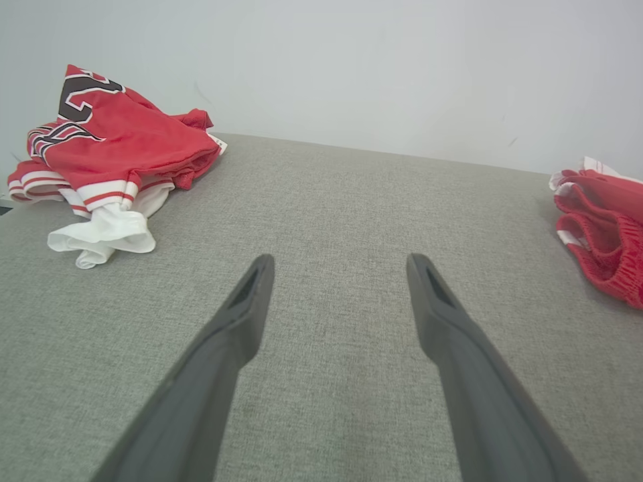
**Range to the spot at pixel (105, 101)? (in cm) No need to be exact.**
Estimated at 32 centimeters.

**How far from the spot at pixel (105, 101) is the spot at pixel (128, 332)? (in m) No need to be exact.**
I get 0.25 meters.

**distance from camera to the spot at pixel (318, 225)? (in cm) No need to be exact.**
Looks like 28 centimeters.

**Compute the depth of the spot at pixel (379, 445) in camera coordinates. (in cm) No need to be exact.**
15 centimeters, roughly.

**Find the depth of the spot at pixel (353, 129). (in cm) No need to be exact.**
I'd say 61 centimeters.

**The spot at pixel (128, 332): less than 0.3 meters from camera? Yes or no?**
Yes

